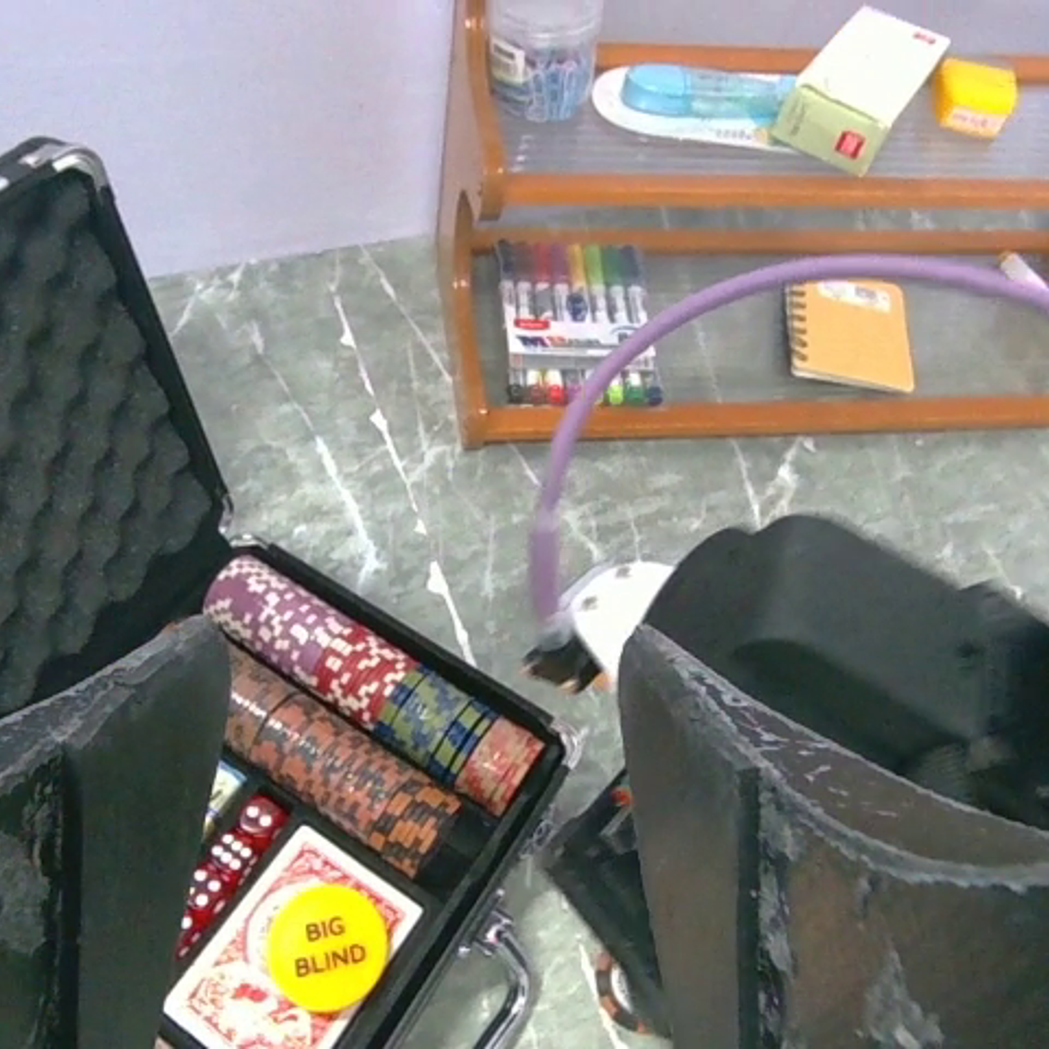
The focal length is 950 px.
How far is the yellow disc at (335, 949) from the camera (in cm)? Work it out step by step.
Actual size: about 4.8 cm
Opposite edges: (267, 949), (387, 949)
Apparent size = 387 - 267 = 120 px
Depth = focal length * actual size / apparent size = 950 * 4.8 / 120 = 38.0 cm
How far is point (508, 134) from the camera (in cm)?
50.6
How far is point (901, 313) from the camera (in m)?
0.641
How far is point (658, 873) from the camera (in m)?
0.119
